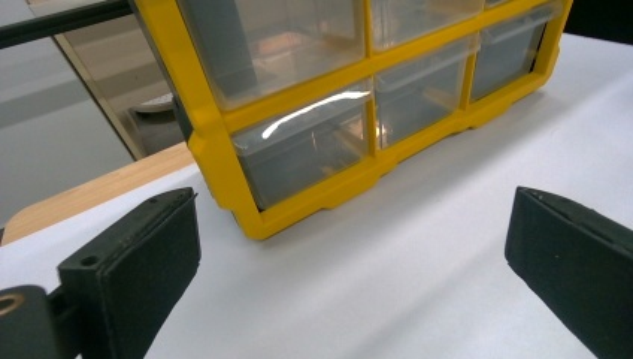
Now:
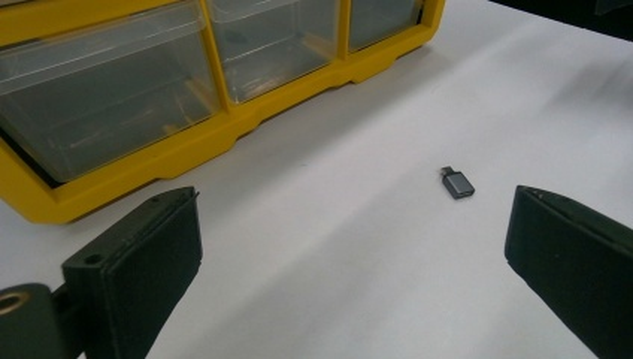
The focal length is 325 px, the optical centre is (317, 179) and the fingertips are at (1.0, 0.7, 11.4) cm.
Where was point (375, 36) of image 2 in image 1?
[491, 86]
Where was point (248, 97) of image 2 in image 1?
[389, 145]
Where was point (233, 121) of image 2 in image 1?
[380, 164]
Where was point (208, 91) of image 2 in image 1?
[361, 141]
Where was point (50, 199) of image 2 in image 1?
[260, 221]
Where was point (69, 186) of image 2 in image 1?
[269, 212]
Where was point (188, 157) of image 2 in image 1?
[345, 192]
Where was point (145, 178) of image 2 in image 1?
[315, 208]
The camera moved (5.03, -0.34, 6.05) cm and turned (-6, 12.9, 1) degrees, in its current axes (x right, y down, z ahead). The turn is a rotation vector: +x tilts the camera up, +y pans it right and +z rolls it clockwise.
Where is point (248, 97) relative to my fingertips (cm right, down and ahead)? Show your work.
Match in image 1: (389, 145)
Lens distortion: small
Without the rotation = (389, 145) rotated by (6, -12.9, -1) degrees = (314, 111)
Shift in x = 314 - 248 = 66 px
Pixels from centre = 314 - 317 = -3 px
Depth = (focal length * move right - pixels from centre * move ahead) / shift = (325 * 5.03 - (-3) * 6.05) / 66 = (1634.75 - (-18.15)) / 66 = 1652.9 / 66 = 25.0 cm
Right of the camera = (x - centre x) * depth / focal length = (248 - 317) * 25.0 / 325 = -5.3 cm
Down from the camera = (y - centre y) * depth / focal length = (97 - 179) * 25.0 / 325 = -6.3 cm
From the fingertips = (right, down, depth) - fingertips = (-5.3, -6.3, 25.0) - (1.0, 0.7, 11.4) = (-6.3, -7.0, 13.6) cm
Between the fingers? no
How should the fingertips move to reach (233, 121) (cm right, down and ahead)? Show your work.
Match in image 1: (380, 164)
Lens distortion: small
Without the rotation = (380, 164) rotated by (6, -12.9, -1) degrees = (306, 130)
Shift in x = 306 - 233 = 73 px
Pixels from centre = 306 - 317 = -11 px
Depth = (focal length * move right - pixels from centre * move ahead) / shift = (325 * 5.03 - (-11) * 6.05) / 73 = (1634.75 - (-66.55)) / 73 = 1701.3 / 73 = 23.3 cm
Right of the camera = (x - centre x) * depth / focal length = (233 - 317) * 23.3 / 325 = -6.0 cm
Down from the camera = (y - centre y) * depth / focal length = (121 - 179) * 23.3 / 325 = -4.2 cm
From the fingertips = (right, down, depth) - fingertips = (-6.0, -4.2, 23.3) - (1.0, 0.7, 11.4) = (-7.0, -4.9, 11.9) cm
Between the fingers? no
